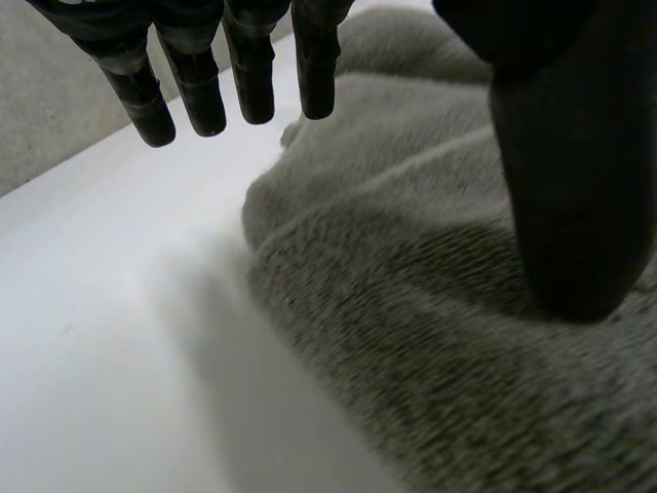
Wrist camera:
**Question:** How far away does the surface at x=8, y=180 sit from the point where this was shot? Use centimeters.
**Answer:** 49.5 centimetres

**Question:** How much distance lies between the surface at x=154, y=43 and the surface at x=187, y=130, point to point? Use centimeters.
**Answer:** 17.5 centimetres

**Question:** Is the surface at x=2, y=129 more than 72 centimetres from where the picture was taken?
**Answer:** No

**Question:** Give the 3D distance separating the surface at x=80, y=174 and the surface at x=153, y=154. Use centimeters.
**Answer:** 9.7 centimetres

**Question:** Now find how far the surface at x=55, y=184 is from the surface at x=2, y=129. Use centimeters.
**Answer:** 10.1 centimetres

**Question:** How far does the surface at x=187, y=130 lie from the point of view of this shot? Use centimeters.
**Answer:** 47.2 centimetres

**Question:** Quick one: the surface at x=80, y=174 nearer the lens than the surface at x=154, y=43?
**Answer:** Yes

